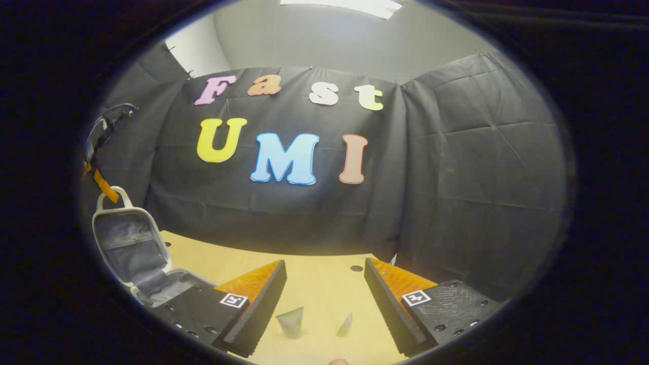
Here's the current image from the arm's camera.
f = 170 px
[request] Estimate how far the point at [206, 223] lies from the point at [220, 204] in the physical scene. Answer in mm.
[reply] Approximately 176 millimetres.
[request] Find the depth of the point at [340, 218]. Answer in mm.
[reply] Approximately 846 millimetres.
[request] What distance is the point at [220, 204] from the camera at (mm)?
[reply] Approximately 742 millimetres.
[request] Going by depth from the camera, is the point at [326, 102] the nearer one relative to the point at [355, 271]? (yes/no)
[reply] No.
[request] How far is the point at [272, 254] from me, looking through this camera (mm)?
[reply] Approximately 642 millimetres.
